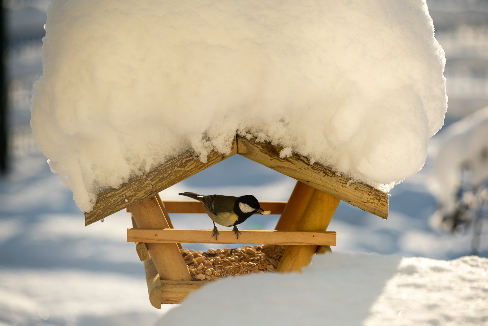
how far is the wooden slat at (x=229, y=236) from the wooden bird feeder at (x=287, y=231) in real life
0.085 meters
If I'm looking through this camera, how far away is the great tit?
0.797 meters
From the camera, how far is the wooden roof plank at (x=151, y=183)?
0.756 meters
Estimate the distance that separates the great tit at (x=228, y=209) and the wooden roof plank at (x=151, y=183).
0.117 meters
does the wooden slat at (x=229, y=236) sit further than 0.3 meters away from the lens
yes
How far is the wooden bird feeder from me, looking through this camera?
0.814 meters
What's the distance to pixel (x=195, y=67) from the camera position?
0.736 meters
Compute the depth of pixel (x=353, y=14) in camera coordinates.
0.747 meters
